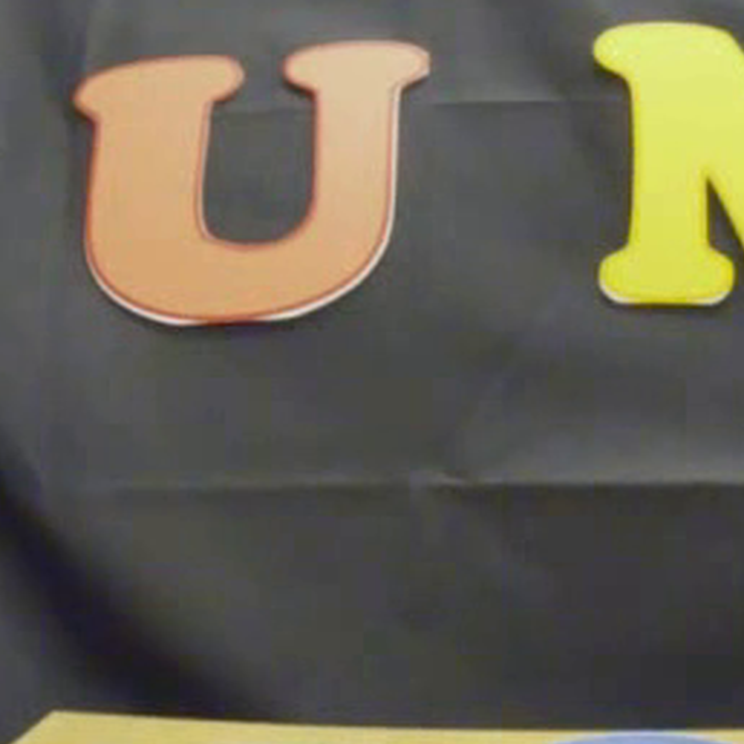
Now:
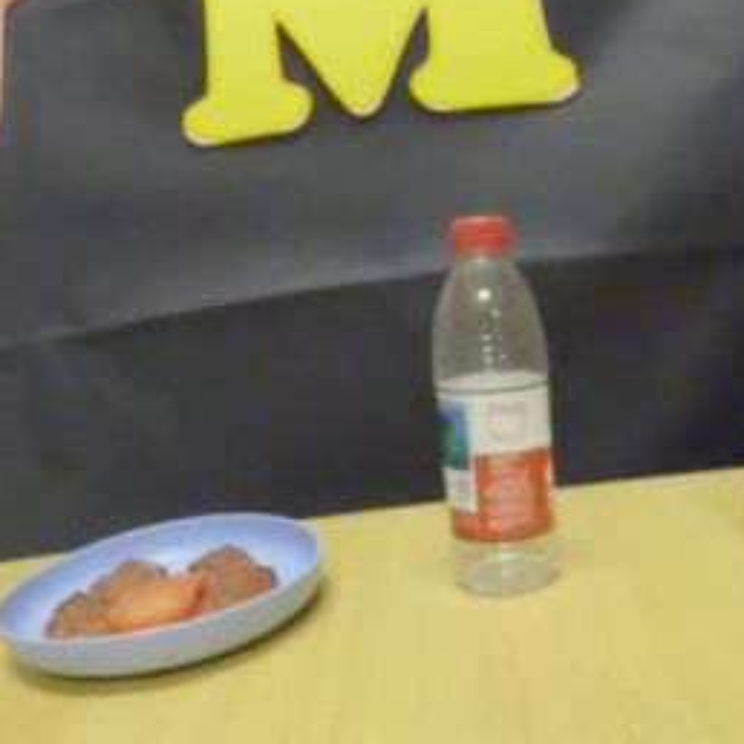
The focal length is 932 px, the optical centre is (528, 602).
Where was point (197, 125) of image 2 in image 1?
[614, 278]
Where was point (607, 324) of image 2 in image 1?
out of view
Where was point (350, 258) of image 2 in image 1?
out of view
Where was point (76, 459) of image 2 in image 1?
[444, 621]
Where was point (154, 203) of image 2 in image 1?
[555, 354]
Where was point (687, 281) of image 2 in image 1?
out of view
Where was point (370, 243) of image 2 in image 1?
out of view
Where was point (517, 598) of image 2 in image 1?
out of view
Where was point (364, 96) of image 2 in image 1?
out of view
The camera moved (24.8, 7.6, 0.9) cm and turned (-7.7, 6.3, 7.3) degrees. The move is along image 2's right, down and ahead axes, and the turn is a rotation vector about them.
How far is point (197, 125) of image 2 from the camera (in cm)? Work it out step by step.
In image 1: (614, 278)
Lens distortion: too large to triangulate
Depth by eye ≈ 68.4 cm
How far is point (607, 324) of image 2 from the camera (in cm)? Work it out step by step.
In image 1: out of view, so can't triangulate
Depth by eye ≈ 81.3 cm
